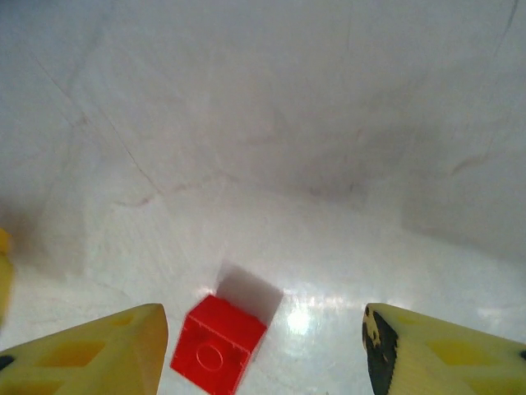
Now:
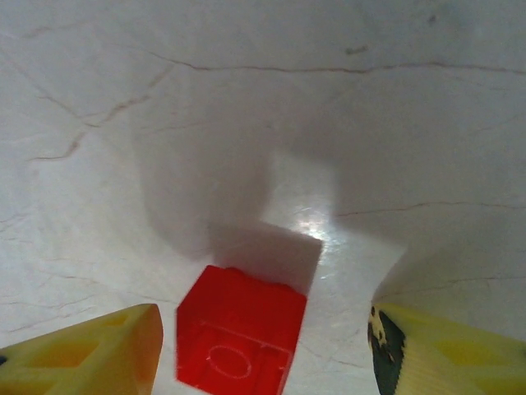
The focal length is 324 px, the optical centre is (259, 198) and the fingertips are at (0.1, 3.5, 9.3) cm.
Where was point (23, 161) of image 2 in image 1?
[107, 202]
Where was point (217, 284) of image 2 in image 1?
[212, 306]
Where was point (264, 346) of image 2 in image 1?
[234, 346]
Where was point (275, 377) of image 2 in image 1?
[236, 371]
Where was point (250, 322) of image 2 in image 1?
[228, 331]
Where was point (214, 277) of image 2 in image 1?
[211, 302]
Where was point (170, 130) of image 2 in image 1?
[208, 208]
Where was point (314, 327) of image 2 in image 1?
[269, 352]
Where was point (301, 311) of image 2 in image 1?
[261, 333]
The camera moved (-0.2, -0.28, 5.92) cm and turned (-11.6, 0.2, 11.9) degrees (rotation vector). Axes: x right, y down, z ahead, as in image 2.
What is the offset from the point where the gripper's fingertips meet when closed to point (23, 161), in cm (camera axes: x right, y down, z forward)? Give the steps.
In image 1: (107, 202)
Lens distortion: small
With the camera's turn undone = (107, 202) rotated by (11.6, -0.2, -11.9) degrees = (102, 168)
Parallax in x = 102 - 23 = 79 px
Pixels from centre = 102 - 259 = -157 px
Depth = (focal length * move right - pixels from centre * move ahead) / parallax = (324 * (-0.2) - (-157) * 5.92) / 79 = (-64.8 - (-929.44)) / 79 = 864.64 / 79 = 10.9 cm
Right of the camera = (x - centre x) * depth / focal length = (23 - 259) * 10.9 / 324 = -7.9 cm
Down from the camera = (y - centre y) * depth / focal length = (161 - 198) * 10.9 / 324 = -1.2 cm
Offset = (right, down, depth) - fingertips = (-7.9, -1.2, 10.9) - (0.1, 3.5, 9.3) = (-8.0, -4.7, 1.6) cm
Between the fingers? no
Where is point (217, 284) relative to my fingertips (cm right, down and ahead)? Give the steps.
In image 1: (212, 306)
Lens distortion: small
With the camera's turn undone = (212, 306) rotated by (11.6, -0.2, -11.9) degrees = (229, 244)
Parallax in y = 244 - 284 = -40 px
Pixels from centre = 244 - 198 = 46 px
Depth = (focal length * move down - pixels from centre * move ahead) / parallax = (324 * (-0.28) - 46 * 5.92) / (-40) = (-90.72 - 272.32) / (-40) = -363.04 / (-40) = 9.1 cm
Right of the camera = (x - centre x) * depth / focal length = (217 - 259) * 9.1 / 324 = -1.2 cm
Down from the camera = (y - centre y) * depth / focal length = (284 - 198) * 9.1 / 324 = 2.4 cm
Offset = (right, down, depth) - fingertips = (-1.2, 2.4, 9.1) - (0.1, 3.5, 9.3) = (-1.3, -1.1, -0.2) cm
Between the fingers? maybe
